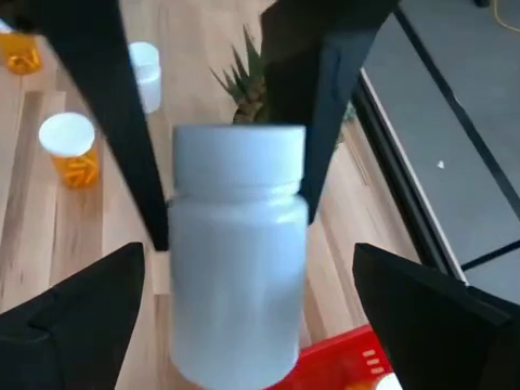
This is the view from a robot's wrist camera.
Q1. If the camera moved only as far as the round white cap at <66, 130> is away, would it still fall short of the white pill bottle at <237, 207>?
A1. No

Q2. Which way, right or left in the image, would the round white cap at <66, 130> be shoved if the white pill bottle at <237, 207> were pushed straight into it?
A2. Left

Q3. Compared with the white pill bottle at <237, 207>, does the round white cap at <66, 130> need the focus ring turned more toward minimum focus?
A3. No

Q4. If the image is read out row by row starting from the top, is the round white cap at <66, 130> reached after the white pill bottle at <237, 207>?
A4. No

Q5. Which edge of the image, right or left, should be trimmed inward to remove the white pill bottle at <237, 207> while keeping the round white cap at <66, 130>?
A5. Right

